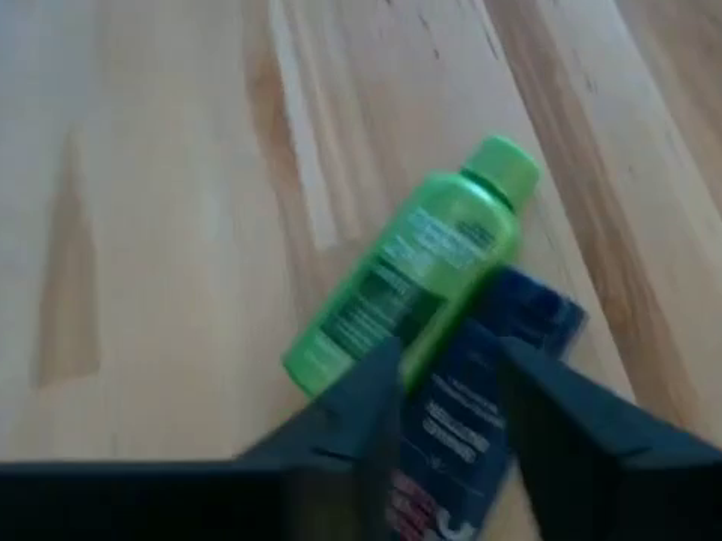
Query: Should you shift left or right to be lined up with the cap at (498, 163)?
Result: Right
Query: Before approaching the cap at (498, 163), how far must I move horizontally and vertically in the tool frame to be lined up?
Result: Right 0.6 inches and up 1.4 inches
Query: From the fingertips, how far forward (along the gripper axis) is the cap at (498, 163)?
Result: 2.0 inches
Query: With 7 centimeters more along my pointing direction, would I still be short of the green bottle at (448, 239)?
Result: Nope
